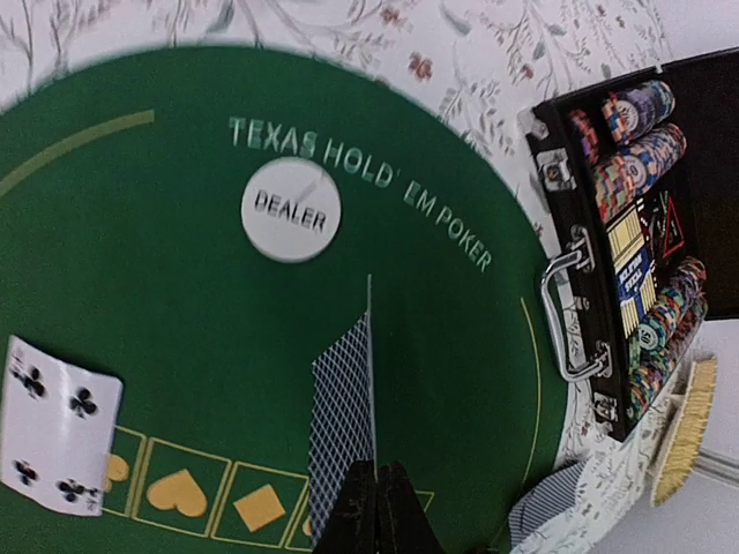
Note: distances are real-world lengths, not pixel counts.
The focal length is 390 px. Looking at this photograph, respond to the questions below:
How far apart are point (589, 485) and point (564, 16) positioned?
0.449 metres

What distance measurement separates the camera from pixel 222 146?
16.4 centimetres

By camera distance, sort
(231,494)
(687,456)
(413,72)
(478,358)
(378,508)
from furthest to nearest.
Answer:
1. (687,456)
2. (478,358)
3. (413,72)
4. (231,494)
5. (378,508)

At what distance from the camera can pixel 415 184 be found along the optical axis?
207 mm

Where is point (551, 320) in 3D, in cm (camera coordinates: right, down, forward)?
(12.3, 3.1, 25.0)

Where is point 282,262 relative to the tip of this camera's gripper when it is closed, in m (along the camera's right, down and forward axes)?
(-0.043, -0.058, 0.087)

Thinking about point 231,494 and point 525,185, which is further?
point 525,185

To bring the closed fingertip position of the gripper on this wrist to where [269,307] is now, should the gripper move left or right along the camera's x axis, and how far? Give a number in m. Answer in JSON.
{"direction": "left", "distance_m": 0.049}

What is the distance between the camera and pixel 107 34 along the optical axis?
0.439 feet

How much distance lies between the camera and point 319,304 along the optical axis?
0.190 metres

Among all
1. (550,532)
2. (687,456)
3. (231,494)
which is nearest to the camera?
(231,494)

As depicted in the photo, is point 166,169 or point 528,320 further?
point 528,320

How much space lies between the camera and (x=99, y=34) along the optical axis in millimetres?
132

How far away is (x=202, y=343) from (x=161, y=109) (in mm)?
109

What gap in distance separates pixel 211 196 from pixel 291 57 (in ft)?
0.263

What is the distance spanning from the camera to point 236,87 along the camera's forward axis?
0.536ft

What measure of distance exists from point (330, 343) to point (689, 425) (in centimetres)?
57.2

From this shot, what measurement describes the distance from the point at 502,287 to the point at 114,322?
21.7 cm

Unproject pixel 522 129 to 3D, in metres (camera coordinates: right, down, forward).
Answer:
(0.101, -0.097, 0.239)

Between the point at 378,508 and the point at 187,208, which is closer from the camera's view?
the point at 378,508

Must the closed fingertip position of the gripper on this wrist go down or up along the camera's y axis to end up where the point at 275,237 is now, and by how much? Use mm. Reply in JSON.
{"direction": "up", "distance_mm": 69}

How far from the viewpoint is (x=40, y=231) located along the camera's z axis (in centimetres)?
13.2

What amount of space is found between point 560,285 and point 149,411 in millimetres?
271

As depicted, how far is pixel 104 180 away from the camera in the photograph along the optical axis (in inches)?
5.63

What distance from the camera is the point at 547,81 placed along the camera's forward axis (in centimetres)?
24.9

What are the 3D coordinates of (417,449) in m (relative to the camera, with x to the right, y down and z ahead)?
(0.028, 0.106, 0.223)

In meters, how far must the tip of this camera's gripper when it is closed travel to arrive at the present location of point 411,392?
0.126
